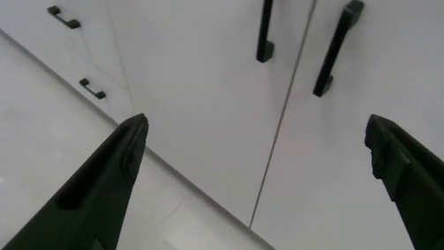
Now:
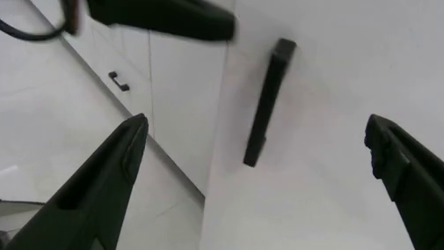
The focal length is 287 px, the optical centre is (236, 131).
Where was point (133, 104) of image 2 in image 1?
[113, 112]
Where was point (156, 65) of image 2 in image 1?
[133, 74]
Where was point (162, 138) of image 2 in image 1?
[153, 144]
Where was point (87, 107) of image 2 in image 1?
[65, 119]
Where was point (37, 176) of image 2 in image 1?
[31, 204]
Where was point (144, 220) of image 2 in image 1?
[153, 228]
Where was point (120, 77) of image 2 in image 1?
[93, 84]
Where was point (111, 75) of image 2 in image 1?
[82, 83]
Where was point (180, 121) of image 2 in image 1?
[171, 129]
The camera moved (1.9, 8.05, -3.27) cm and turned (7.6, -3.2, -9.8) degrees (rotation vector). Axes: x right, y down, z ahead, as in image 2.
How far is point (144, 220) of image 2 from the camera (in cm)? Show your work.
Match in image 1: (153, 228)
Lens distortion: small
With the camera's turn undone = (153, 228) rotated by (-7.6, 3.2, 9.8) degrees = (147, 255)
Parallax in y = 255 - 220 = 35 px
Pixels from centre = 255 - 131 = 124 px
Depth = (focal length * move down - pixels from centre * move ahead) / parallax = (287 * 8.05 - 124 * (-3.27)) / 35 = (2310.35 - (-405.48)) / 35 = 2715.83 / 35 = 77.6 cm
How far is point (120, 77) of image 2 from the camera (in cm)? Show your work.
Match in image 1: (93, 84)
Lens distortion: small
With the camera's turn undone = (93, 84) rotated by (-7.6, 3.2, 9.8) degrees = (121, 102)
Parallax in y = 102 - 77 = 25 px
Pixels from centre = 102 - 131 = -29 px
Depth = (focal length * move down - pixels from centre * move ahead) / parallax = (287 * 8.05 - (-29) * (-3.27)) / 25 = (2310.35 - 94.83) / 25 = 2215.52 / 25 = 88.6 cm
